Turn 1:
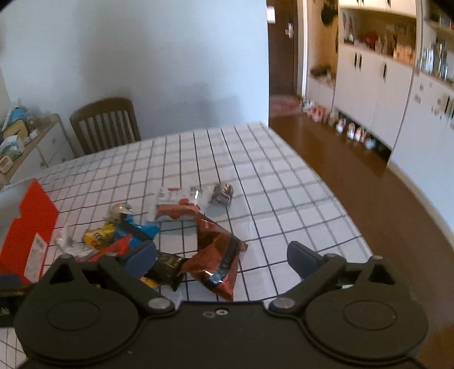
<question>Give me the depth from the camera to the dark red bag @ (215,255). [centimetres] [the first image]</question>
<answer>approx. 22.6cm</answer>
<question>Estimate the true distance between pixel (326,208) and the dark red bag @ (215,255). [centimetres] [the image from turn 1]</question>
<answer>approx. 21.1cm</answer>
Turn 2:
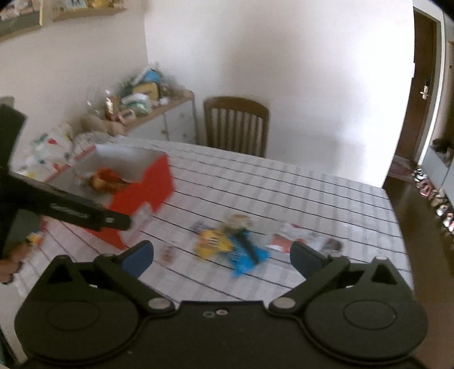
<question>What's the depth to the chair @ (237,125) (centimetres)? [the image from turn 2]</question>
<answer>approx. 117.4cm</answer>
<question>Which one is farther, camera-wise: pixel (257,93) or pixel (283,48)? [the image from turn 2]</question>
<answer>pixel (257,93)</answer>
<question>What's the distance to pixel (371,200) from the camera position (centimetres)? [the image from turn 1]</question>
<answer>approx. 125.5cm</answer>
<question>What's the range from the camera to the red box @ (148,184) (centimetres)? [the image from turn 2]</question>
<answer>approx. 39.4cm</answer>
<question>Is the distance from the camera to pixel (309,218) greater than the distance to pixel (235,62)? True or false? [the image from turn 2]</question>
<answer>false</answer>
